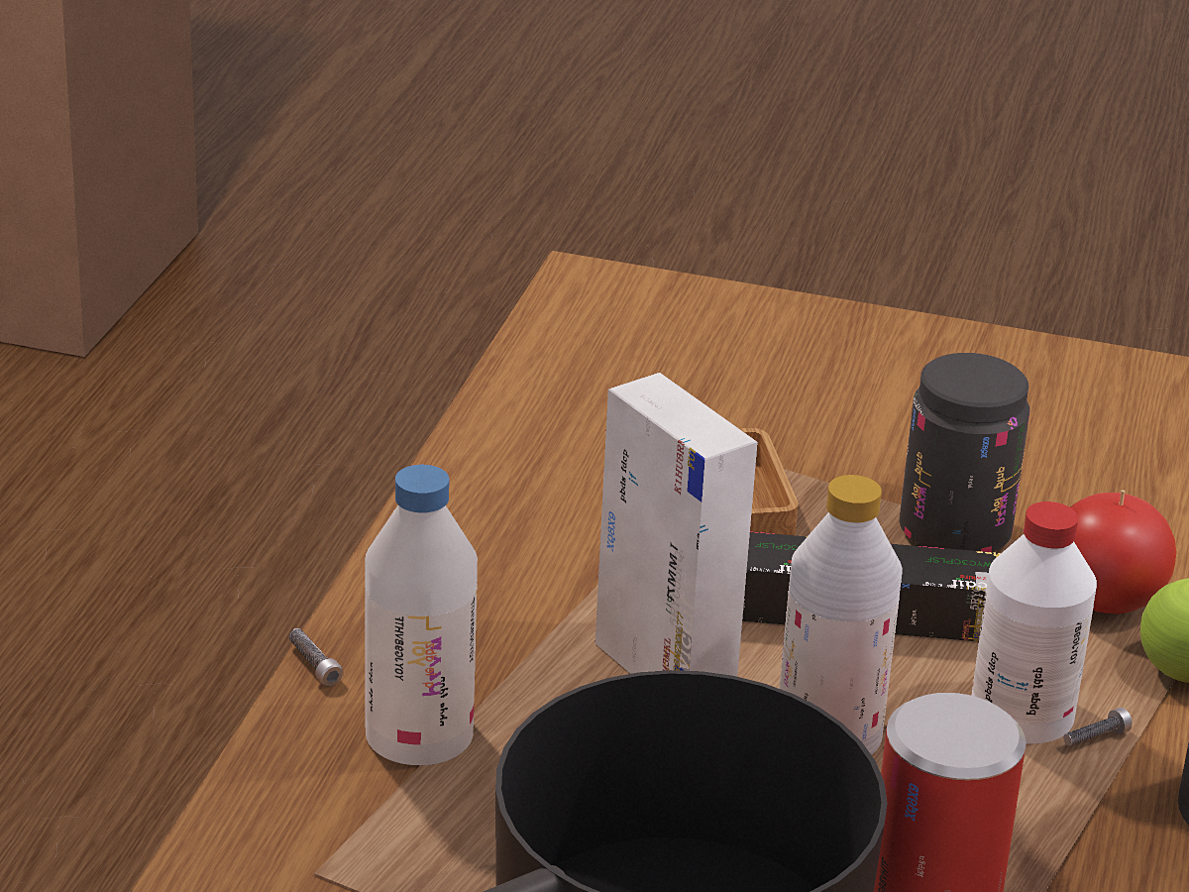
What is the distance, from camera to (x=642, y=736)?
1.50 meters

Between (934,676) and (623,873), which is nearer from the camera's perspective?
(623,873)

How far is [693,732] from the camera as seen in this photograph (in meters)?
1.50

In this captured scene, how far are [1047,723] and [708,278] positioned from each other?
0.61 metres

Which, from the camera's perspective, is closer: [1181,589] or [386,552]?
[386,552]

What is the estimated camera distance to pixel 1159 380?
2019mm

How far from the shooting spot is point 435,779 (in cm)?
157.9

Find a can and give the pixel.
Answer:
(949,795)

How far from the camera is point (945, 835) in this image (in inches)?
57.00

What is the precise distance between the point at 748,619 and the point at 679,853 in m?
0.24

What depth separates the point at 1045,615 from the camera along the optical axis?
1584mm

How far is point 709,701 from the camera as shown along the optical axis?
1.49 meters

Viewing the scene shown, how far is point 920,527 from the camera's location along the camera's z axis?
179.5cm

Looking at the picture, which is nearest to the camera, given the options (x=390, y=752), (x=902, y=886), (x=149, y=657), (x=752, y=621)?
(x=902, y=886)

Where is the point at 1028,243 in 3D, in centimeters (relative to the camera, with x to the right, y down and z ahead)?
(62.6, -29.2, 394.8)

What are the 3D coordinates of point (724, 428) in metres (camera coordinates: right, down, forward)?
(0.075, -0.010, 1.571)

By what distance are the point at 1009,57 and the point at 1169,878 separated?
3.14m

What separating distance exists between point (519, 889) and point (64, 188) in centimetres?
226.0
